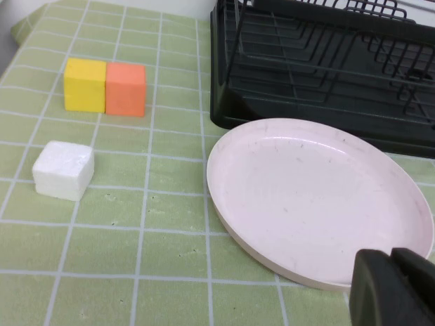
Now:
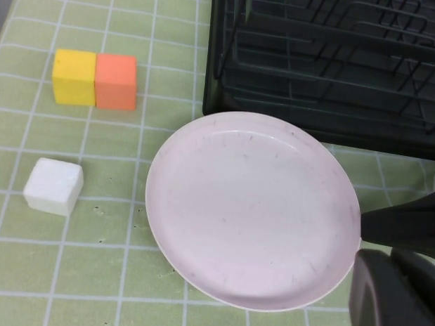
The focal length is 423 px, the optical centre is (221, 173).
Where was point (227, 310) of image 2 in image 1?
[257, 288]
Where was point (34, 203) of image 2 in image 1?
[43, 184]
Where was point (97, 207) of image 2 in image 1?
[108, 194]
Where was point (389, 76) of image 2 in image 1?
[386, 91]
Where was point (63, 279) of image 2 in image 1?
[72, 259]
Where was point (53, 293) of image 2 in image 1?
[61, 271]
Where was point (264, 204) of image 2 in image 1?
[283, 193]
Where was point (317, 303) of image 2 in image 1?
hidden
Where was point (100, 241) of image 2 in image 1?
[113, 224]
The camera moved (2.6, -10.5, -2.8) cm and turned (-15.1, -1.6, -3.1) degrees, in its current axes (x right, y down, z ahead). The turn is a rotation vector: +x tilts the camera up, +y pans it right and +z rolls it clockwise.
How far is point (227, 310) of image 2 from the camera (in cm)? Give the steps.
In image 1: (257, 288)
Lens distortion: small
Corrected for the turn = (257, 288) rotated by (15.1, 1.6, 3.1) degrees = (264, 176)
Shift in y = 176 - 310 = -134 px
Pixels from centre = 176 - 173 = 3 px
Depth = (focal length * move down - pixels from centre * move ahead) / shift = (423 * (-10.5) - 3 * (-2.8)) / (-134) = (-4441.5 - (-8.4)) / (-134) = -4433.1 / (-134) = 33.1 cm
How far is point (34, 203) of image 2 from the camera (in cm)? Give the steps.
In image 1: (43, 184)
Lens distortion: small
Corrected for the turn = (43, 184) rotated by (15.1, 1.6, 3.1) degrees = (54, 61)
Shift in y = 61 - 203 = -142 px
Pixels from centre = 61 - 173 = -112 px
Depth = (focal length * move down - pixels from centre * move ahead) / shift = (423 * (-10.5) - (-112) * (-2.8)) / (-142) = (-4441.5 - 313.6) / (-142) = -4755.1 / (-142) = 33.5 cm
